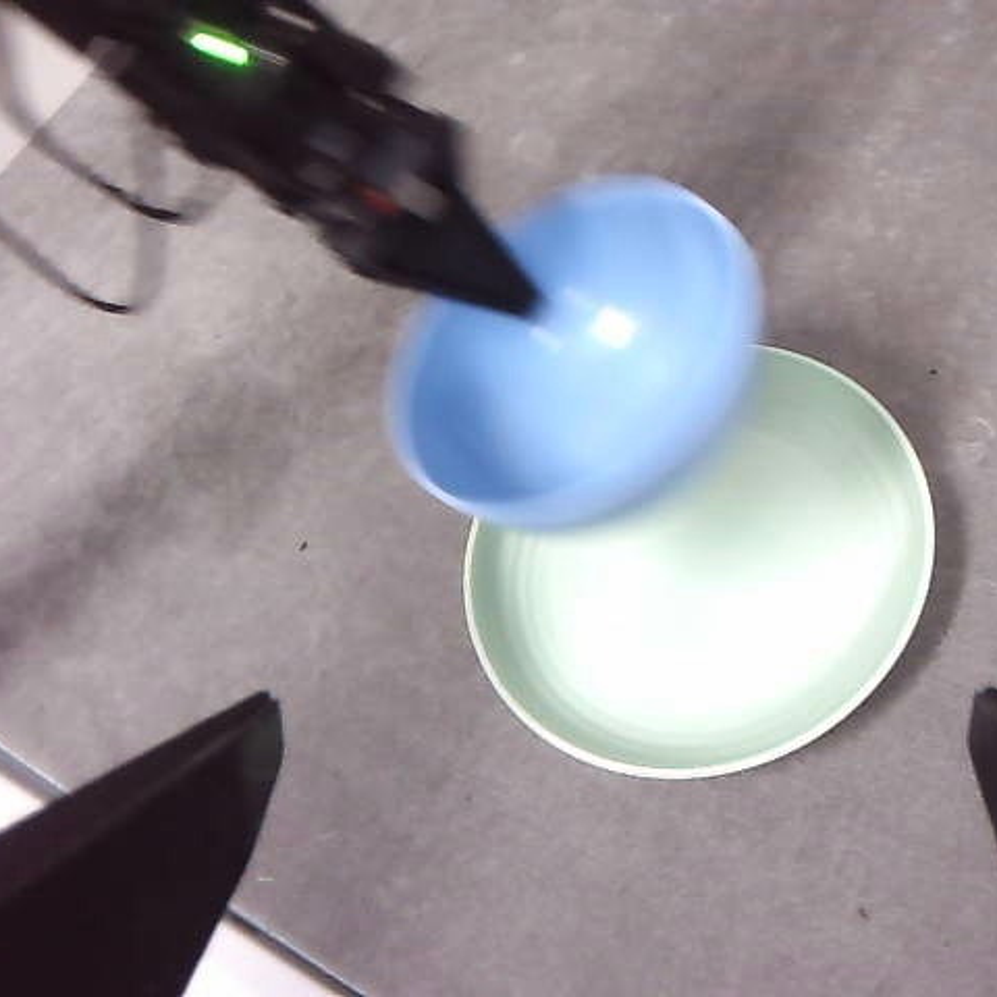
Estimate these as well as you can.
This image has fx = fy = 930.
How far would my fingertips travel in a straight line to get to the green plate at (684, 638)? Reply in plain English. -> The gap is 27.1 centimeters.
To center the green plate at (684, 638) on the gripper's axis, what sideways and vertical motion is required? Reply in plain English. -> Shift 2.4 centimeters right and 12.6 centimeters down.
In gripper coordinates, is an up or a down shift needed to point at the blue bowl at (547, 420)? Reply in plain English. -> The gripper should go down.
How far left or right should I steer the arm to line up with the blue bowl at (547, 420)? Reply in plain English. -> 3.1 centimeters left, approximately.
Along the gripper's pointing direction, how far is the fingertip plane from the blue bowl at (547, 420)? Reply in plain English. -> 24.8 centimeters in the pointing direction.
